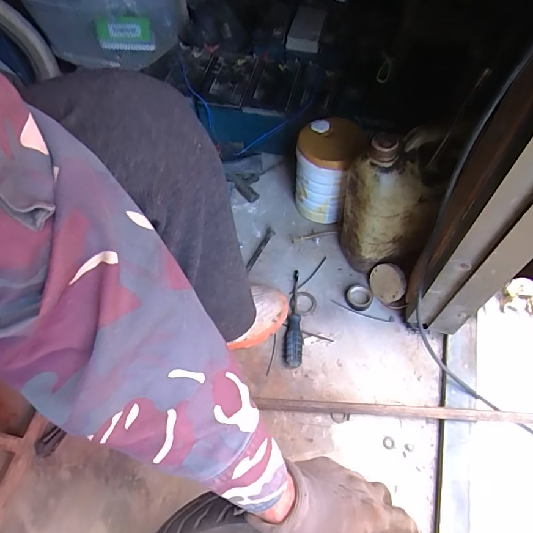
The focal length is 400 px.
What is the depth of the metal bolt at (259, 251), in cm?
81.3
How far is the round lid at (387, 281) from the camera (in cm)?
72.7
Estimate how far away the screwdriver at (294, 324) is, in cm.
72.8
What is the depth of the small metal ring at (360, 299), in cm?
74.3
